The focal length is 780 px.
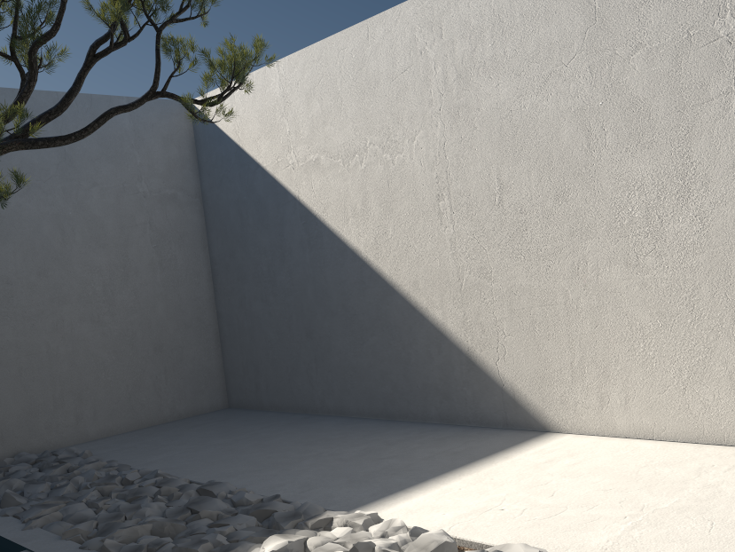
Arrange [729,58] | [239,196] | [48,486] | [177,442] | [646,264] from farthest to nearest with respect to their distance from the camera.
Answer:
[239,196]
[177,442]
[48,486]
[646,264]
[729,58]

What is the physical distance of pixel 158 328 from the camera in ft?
21.5

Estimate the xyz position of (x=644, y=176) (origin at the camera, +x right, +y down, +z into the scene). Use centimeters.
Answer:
(142, -51, 412)

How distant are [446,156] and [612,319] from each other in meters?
1.47

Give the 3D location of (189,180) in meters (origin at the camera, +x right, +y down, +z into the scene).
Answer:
(-1.57, -0.84, 6.90)

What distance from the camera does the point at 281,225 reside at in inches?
245

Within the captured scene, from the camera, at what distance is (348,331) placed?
19.0 ft

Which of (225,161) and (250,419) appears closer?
(250,419)

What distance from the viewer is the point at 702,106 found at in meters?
3.89

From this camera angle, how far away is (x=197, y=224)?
6921 millimetres

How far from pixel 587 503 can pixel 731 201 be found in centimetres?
164

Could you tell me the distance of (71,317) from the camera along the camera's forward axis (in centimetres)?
604

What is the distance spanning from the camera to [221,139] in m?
6.69

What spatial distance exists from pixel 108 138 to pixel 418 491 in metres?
4.18

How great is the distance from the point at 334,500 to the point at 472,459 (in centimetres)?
88

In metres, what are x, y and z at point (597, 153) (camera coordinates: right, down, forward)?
(1.23, -0.65, 4.29)

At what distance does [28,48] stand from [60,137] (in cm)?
26

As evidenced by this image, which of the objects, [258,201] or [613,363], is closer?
[613,363]

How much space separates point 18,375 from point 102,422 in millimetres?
775

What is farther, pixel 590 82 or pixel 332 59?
pixel 332 59

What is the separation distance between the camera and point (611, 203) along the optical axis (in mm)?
4256

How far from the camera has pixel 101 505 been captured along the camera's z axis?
159 inches

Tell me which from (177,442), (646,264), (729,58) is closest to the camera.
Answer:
(729,58)
